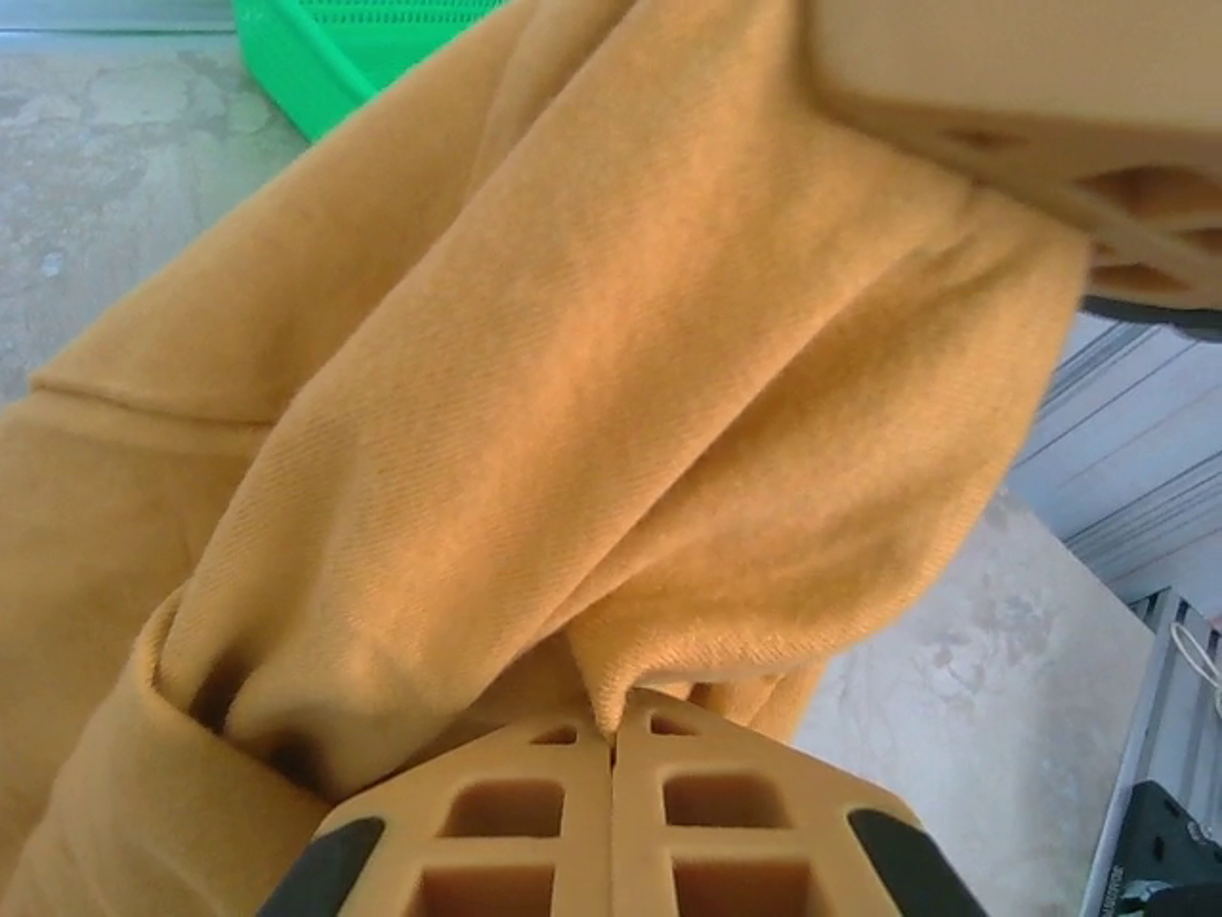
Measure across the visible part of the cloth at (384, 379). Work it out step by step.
True size ≈ 7.3 cm
Edge pixels: (243, 205), (631, 685)
Apparent size = √((631 − 243)² + (685 − 205)²) = 617 px
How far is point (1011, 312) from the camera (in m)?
0.07
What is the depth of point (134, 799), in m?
0.09
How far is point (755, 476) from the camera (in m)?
0.07
